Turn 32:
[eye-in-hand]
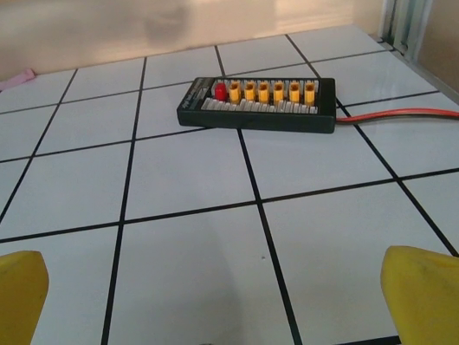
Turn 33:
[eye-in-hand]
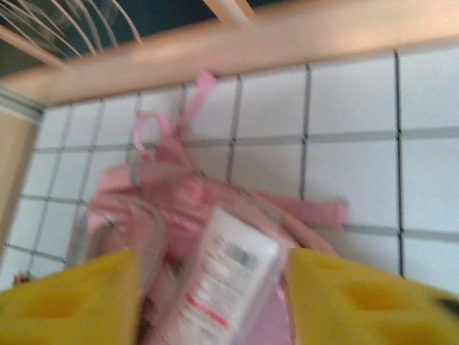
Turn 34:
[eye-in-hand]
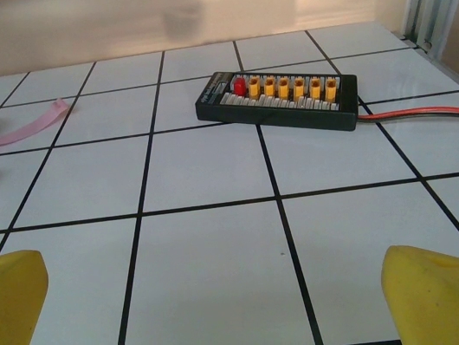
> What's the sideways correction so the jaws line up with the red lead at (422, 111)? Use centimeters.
right by 17.3
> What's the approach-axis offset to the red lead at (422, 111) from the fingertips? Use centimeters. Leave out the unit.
18.7
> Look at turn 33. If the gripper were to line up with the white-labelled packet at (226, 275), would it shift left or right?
right
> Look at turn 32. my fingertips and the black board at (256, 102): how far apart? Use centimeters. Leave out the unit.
23.7
